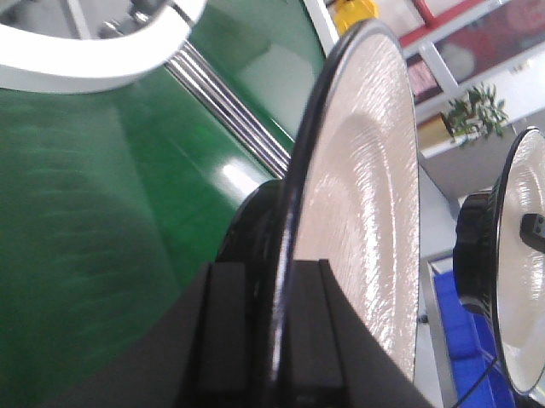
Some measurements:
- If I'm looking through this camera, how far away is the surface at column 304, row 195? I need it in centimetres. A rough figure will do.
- Close to 9 cm.
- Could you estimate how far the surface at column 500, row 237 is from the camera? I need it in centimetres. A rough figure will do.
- It's 38 cm away.
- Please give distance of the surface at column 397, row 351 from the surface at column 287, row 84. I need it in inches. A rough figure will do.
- They're about 27 in apart.
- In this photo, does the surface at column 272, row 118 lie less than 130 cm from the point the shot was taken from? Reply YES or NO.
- YES.
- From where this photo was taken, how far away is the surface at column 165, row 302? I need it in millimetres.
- Approximately 409 mm.
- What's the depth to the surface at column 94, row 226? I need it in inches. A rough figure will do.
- 15 in or so.
